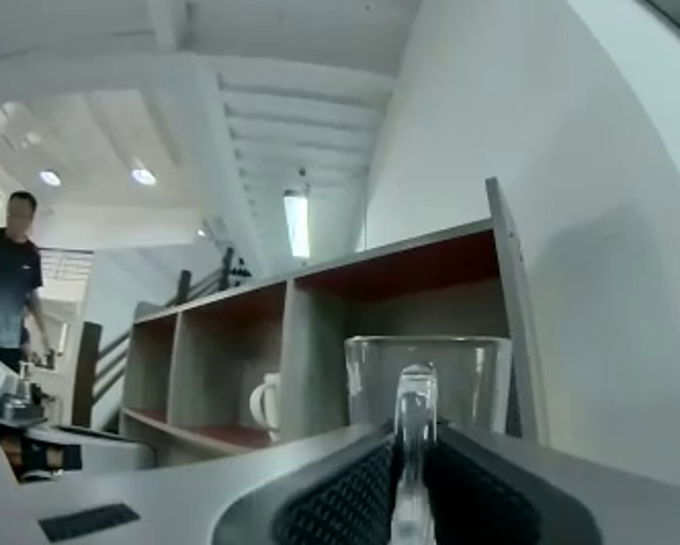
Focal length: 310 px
Question: Which is nearer to us in this shot, the spot at pixel x=519, y=226 or the spot at pixel x=439, y=160?
Answer: spot at pixel x=519, y=226

Question: Estimate, in the real 3D scene, the distance from the spot at pixel x=519, y=226 to the spot at pixel x=166, y=363. [millimetres] Just the number.
Answer: 888

Question: Is it the case that the spot at pixel x=166, y=363 lies farther from the camera than the spot at pixel x=408, y=189?
Answer: no

Question: How much farther than the spot at pixel x=455, y=130 is the spot at pixel x=240, y=93 from the camera? [millimetres] Just the number.
Answer: 1239

